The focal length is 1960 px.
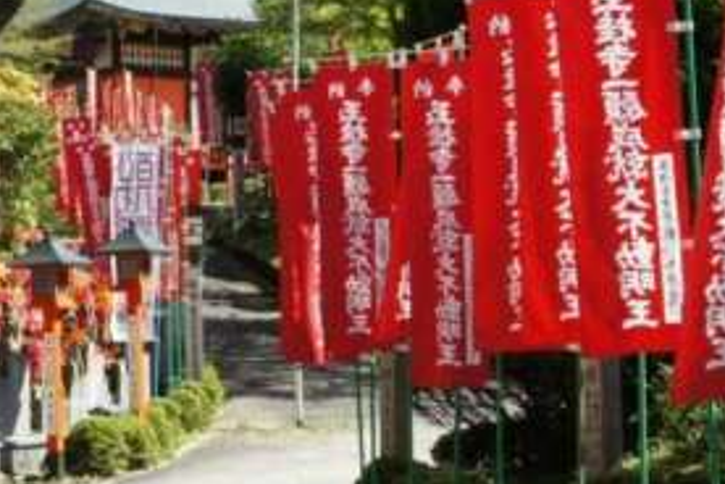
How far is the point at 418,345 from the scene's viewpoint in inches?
611

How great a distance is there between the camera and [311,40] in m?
45.6

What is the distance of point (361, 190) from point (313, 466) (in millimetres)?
12103

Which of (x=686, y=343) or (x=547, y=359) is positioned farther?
(x=547, y=359)

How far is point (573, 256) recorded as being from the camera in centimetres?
1234

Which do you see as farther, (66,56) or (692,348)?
(66,56)

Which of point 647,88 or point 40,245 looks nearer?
point 647,88

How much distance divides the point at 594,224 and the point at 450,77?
370cm

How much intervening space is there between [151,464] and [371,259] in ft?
40.9

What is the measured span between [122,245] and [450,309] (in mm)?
14983

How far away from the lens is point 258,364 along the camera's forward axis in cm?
4123

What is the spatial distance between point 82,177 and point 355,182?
15649 mm

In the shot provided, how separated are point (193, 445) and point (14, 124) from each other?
8065mm

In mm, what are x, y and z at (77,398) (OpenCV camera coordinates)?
(-4336, 2387, 29672)

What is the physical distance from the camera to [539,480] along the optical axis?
17.8 m

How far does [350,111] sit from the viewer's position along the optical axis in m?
17.4

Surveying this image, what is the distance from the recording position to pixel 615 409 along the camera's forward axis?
1517 centimetres

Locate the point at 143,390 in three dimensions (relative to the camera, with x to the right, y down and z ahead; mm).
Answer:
(-3419, 2320, 30476)

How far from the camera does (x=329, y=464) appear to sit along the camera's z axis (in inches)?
1153

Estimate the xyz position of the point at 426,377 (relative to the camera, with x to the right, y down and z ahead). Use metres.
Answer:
(0.49, 1.05, 15.36)

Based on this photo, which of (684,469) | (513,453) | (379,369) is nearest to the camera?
(684,469)

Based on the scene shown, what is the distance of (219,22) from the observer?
175 feet

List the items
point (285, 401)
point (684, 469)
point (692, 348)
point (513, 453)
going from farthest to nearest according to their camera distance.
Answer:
1. point (285, 401)
2. point (513, 453)
3. point (684, 469)
4. point (692, 348)
